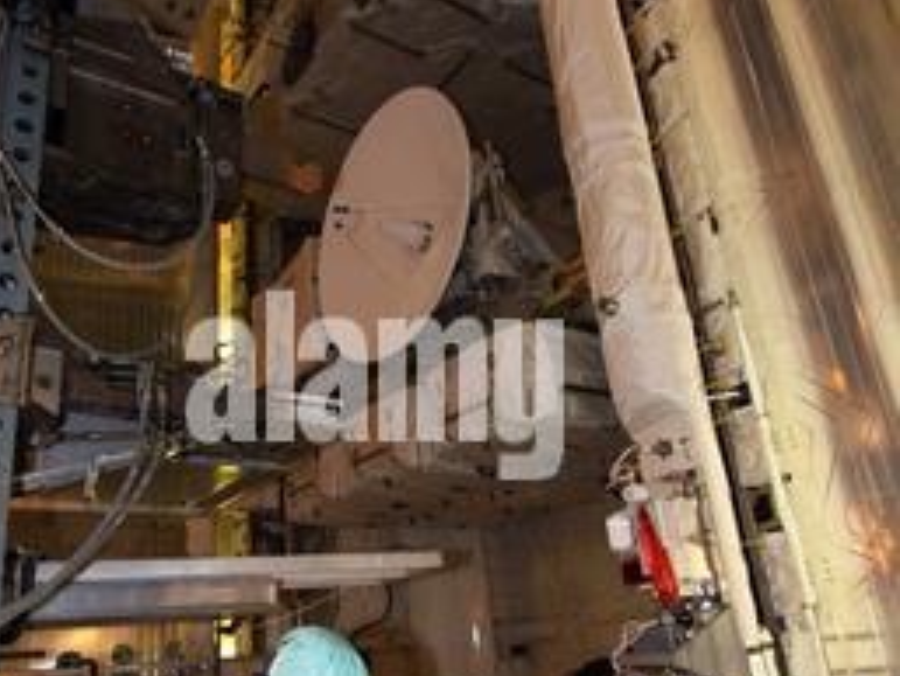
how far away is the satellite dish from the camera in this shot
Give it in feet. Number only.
10.9
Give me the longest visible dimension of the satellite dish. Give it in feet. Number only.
3.4
